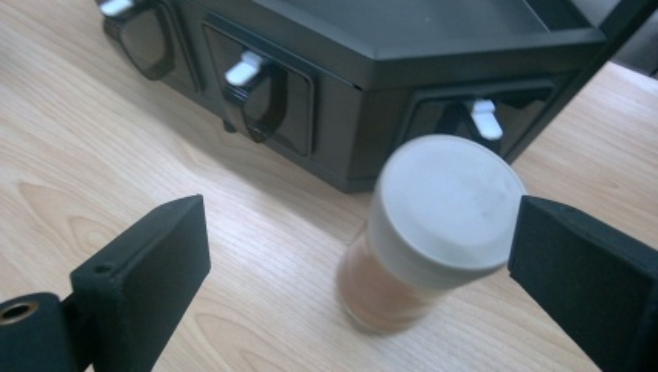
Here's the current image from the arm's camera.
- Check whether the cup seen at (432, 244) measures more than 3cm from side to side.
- Yes
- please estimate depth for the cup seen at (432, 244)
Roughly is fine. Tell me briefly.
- The cup seen at (432, 244) has a depth from the camera of 11cm.
